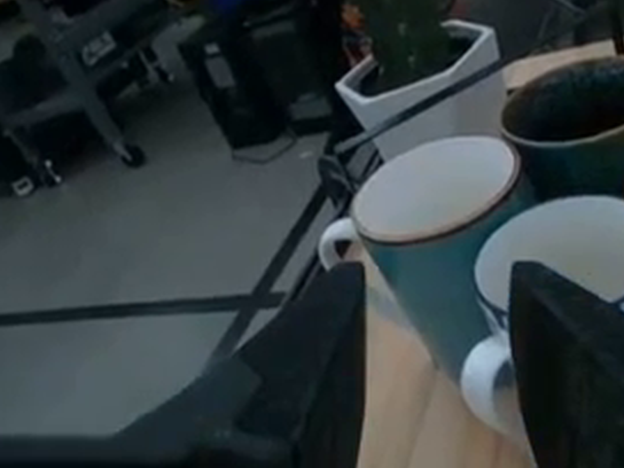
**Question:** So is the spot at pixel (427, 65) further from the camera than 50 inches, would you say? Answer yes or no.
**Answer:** No

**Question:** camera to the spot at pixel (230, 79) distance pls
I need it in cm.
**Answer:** 311.1 centimeters

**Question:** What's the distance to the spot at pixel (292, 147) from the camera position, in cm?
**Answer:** 309.8 centimeters

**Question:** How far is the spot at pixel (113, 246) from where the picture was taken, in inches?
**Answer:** 119.2 inches

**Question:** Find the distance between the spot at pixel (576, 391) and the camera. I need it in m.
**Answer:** 0.080 meters

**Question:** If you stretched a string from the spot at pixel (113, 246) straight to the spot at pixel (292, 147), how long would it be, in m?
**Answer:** 0.810 meters

